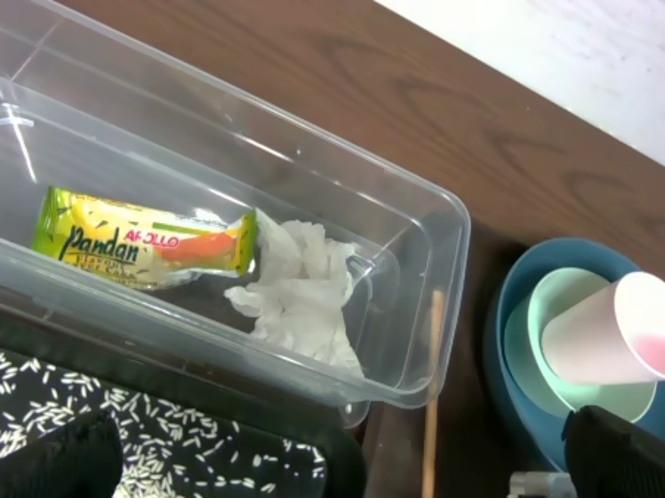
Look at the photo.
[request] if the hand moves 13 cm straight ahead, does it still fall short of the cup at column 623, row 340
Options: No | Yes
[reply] Yes
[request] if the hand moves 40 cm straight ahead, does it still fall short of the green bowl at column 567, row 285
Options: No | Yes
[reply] No
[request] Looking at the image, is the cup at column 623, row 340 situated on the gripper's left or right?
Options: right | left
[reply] right
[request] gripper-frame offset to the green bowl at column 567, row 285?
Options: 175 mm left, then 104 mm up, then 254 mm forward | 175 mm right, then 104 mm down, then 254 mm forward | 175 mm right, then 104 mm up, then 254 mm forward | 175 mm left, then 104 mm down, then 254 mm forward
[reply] 175 mm right, then 104 mm down, then 254 mm forward
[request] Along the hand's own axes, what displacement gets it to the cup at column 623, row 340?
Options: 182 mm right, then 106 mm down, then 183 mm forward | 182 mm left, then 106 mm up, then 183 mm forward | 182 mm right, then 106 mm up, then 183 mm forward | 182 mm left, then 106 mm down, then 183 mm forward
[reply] 182 mm right, then 106 mm down, then 183 mm forward
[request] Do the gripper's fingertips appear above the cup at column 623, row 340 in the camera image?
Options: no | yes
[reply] no
